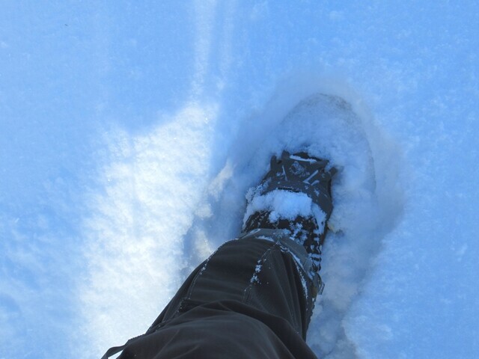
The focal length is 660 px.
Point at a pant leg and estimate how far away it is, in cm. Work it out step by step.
Location: (250, 283)
Opposite edges: (185, 281), (311, 284)
Size in pixels = √((311 − 185)² + (284 − 281)²) = 126 px
True size ≈ 15.5 cm
Depth = focal length × true size ÷ size in pixels = 660 × 15.5 ÷ 126 = 81.2 cm
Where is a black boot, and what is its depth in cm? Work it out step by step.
Location: (299, 182)
Opposite edges: (295, 154), (316, 271)
Size in pixels = √((316 − 295)² + (271 − 154)²) = 119 px
True size ≈ 18.7 cm
Depth = focal length × true size ÷ size in pixels = 660 × 18.7 ÷ 119 = 103.7 cm
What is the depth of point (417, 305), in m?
0.886
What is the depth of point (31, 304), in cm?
92.1
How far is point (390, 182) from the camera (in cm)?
96.2
